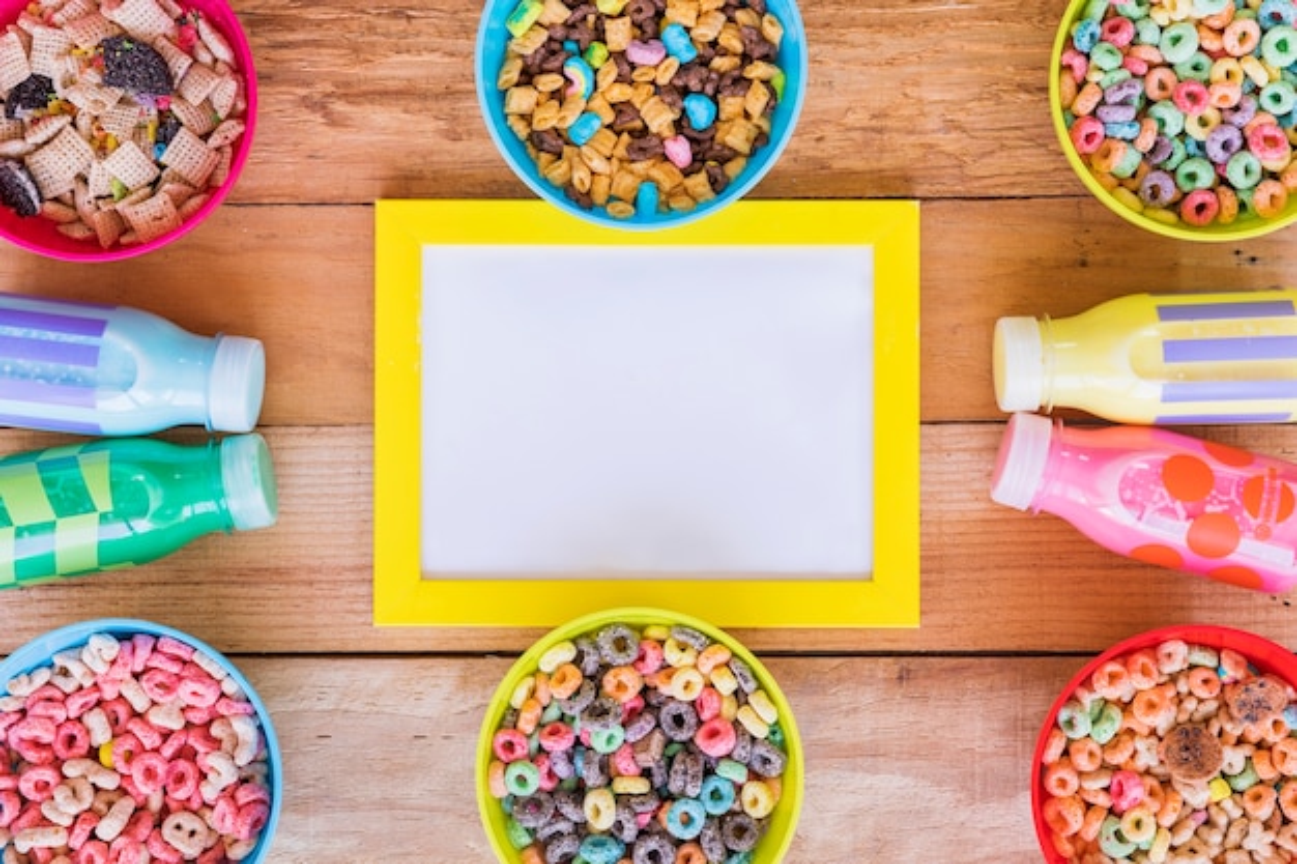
Question: What's the z-distance of the yellow picture frame from the camera?
Answer: Approx. 84.6 cm.

Question: What's the minimum gripper opening that fits around the blank white card?
Answer: Approx. 19.9 cm.

Question: Can you estimate how long the yellow picture frame is?
Answer: Approx. 23.7 cm.

Question: How long is the white bottle cap near (1022, 461) in actual size?
Answer: Approx. 4.0 cm.

Question: Need depth of the white bottle cap near (1022, 461) from the camera.
Answer: Approx. 81.5 cm.

Question: Let me check the distance from the white bottle cap near (1022, 461) to the blank white card near (649, 409).
Answer: Approx. 16.5 cm.

